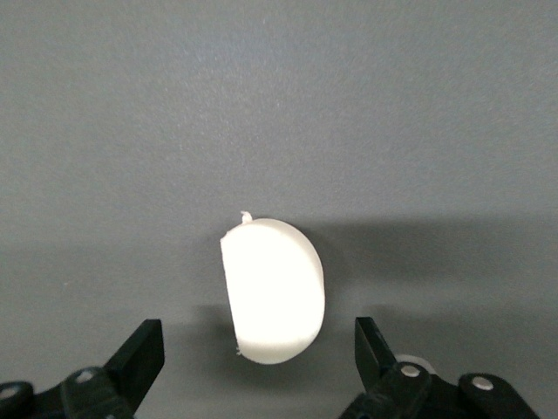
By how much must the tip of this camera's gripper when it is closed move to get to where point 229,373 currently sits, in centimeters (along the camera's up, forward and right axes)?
(-2.6, 2.2, -1.8)

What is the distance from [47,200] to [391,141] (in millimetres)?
186

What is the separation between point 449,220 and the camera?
16.5 cm

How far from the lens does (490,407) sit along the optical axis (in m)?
0.089

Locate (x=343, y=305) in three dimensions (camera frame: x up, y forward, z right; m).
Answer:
(-0.048, 0.175, 0.032)

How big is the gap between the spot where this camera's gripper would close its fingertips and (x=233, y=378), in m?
0.040

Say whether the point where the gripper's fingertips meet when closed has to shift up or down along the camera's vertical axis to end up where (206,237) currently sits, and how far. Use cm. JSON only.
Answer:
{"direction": "up", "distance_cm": 4.9}

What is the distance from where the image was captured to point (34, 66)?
0.177 metres

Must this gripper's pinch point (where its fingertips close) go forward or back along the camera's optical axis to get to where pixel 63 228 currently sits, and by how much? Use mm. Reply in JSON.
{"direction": "forward", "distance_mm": 22}

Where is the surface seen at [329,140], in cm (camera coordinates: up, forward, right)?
(3.6, 16.7, 2.3)

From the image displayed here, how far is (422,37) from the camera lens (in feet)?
0.517

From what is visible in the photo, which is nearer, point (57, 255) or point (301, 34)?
point (301, 34)

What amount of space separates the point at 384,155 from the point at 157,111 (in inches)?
4.61

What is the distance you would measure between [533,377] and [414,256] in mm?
86

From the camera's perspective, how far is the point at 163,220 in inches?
7.08

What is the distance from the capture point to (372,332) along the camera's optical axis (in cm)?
13.3

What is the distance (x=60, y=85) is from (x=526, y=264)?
25.5 centimetres

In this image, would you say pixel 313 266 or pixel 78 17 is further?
pixel 78 17

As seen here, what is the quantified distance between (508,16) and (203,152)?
0.514 feet

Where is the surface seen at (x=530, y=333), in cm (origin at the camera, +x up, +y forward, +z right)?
(-6.0, 16.7, 12.4)

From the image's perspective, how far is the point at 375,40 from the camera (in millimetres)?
160

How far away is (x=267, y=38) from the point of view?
0.165 metres

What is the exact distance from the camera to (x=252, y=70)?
167 mm

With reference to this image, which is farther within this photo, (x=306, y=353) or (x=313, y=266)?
(x=306, y=353)

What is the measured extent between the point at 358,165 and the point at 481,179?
59mm
